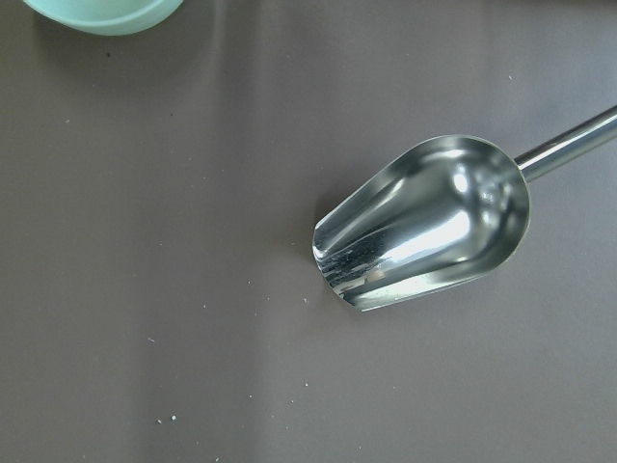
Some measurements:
How far from pixel (41,350) is pixel (22,277)? Measure in cm.
Straight line: 5.7 cm.

I'd like the distance from the camera to the metal scoop @ (424,222). Measure in cm. If it isn't there, say n/a.
30.7 cm, roughly.

